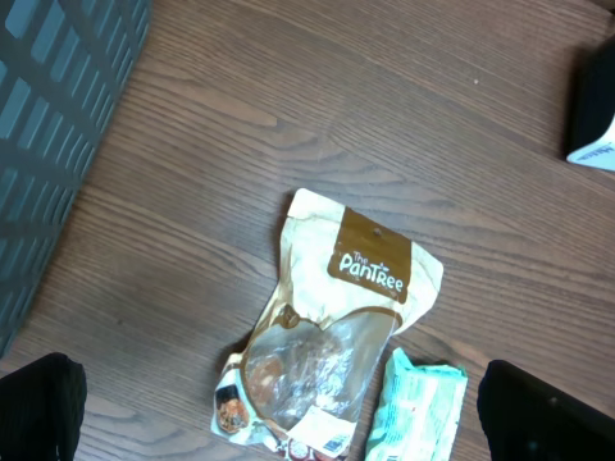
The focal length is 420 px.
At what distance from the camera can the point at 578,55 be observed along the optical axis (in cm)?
44.4

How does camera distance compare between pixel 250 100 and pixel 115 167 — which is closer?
pixel 115 167

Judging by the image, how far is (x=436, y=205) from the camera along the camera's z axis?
405 mm

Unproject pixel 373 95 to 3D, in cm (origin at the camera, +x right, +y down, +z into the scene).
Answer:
(6.1, -12.7, 39.7)

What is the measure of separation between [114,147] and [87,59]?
0.119 meters

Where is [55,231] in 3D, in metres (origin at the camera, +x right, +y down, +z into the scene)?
(-0.194, 0.001, 0.307)

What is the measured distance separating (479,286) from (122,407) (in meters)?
0.343

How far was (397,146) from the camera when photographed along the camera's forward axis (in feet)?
1.311

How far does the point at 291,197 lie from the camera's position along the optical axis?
1.236 feet

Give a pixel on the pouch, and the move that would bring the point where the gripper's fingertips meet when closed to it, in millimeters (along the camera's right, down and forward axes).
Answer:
[335, 319], offset (29, 39, 247)

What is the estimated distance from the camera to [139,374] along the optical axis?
34.4cm

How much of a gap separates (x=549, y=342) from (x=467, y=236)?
135 mm

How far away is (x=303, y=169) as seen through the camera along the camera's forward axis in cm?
38.0

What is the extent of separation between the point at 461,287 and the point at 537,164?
147 mm

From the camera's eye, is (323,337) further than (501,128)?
No

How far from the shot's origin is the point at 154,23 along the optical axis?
359mm

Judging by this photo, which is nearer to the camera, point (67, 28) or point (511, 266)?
point (67, 28)

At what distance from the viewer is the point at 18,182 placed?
210mm
